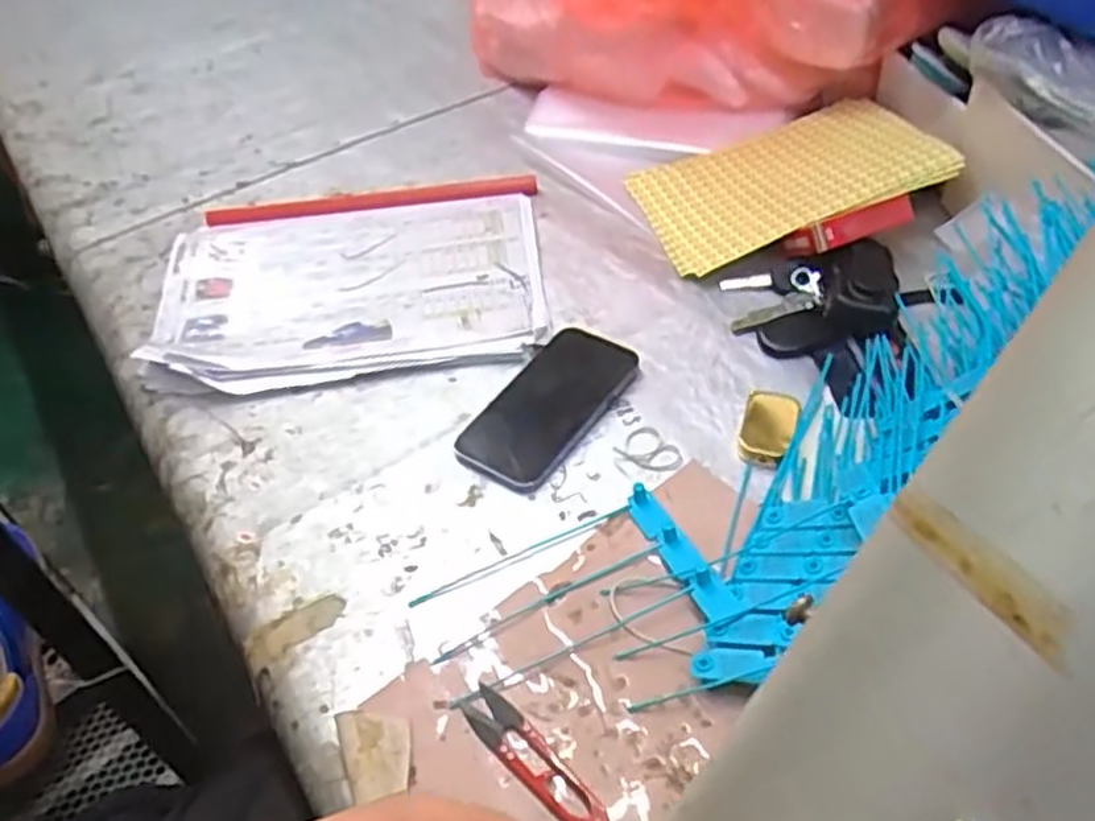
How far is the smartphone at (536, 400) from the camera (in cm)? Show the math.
Edge pixels: (614, 341), (485, 476)
True span parallel to the image plane ≈ 13.3 cm
Span in the image = sqrt((614 - 485)^2 + (476 - 341)^2) = 187 px
Focal length ≈ 880 px
Depth = focal length * true span / span in the image = 880 * 13.3 / 187 = 62.6 cm
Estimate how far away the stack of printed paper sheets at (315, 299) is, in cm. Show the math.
Edge pixels: (131, 355), (548, 307)
True span parallel to the image plane ≈ 35.5 cm
Span in the image = sqrt((548 - 131)^2 + (355 - 307)^2) = 420 px
Depth = focal length * true span / span in the image = 880 * 35.5 / 420 = 74.4 cm
